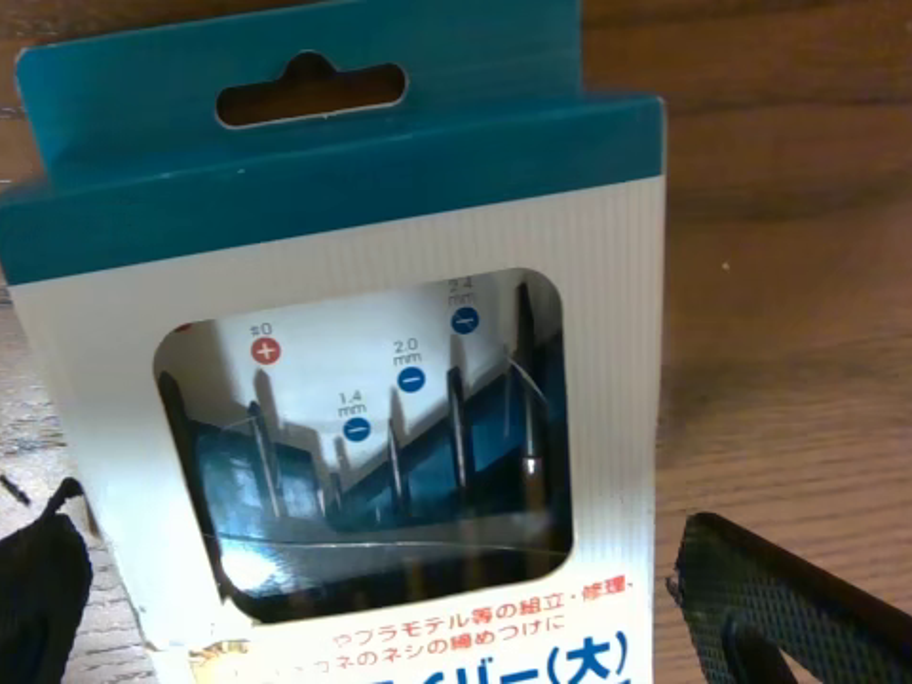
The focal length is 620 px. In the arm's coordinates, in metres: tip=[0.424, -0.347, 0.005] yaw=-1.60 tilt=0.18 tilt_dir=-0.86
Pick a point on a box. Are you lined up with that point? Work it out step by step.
Box: at (337, 293)
Spot straight below the gripper: (374, 565)
Error right in the image ≈ -0.006 m
Error up in the image ≈ 0.046 m
Image right, in the arm's axes = (cos(yaw), sin(yaw)) = (cos(-1.60), sin(-1.60)) = (-0.029, -1.000)
Image up, in the arm's axes = (-sin(yaw), cos(yaw)) = (1.000, -0.029)
Move = error right * image right + error up * image up = -0.006 * (-0.029, -1.000) + 0.046 * (1.000, -0.029) = (0.046, 0.005) m
Target = tip + move = (0.424, -0.347) + (0.046, 0.005) = (0.470, -0.342) m
Distance to move = sqrt(0.046^2 + 0.005^2) = 0.046 m
Lined up (within 0.02 m)? 0.046 >= 0.02, so no
